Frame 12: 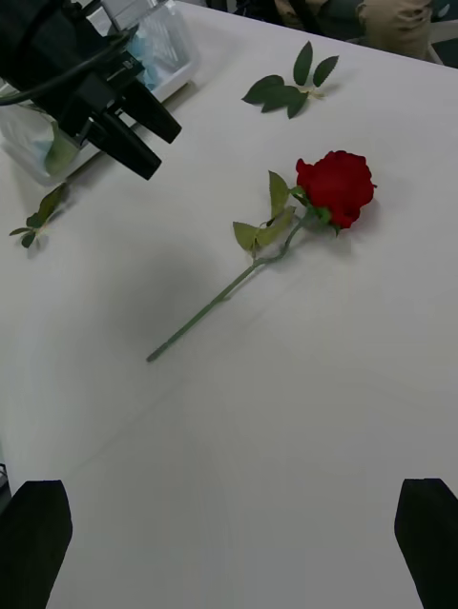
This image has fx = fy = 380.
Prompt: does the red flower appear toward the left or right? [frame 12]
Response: Right

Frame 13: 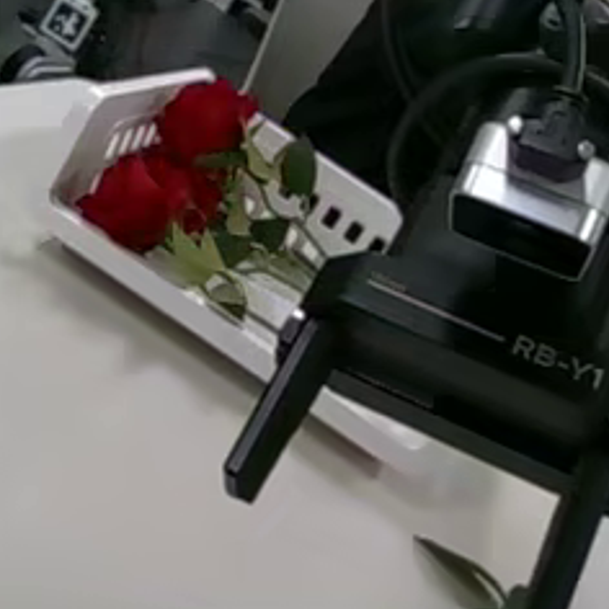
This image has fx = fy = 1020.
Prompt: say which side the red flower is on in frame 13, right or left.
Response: Left

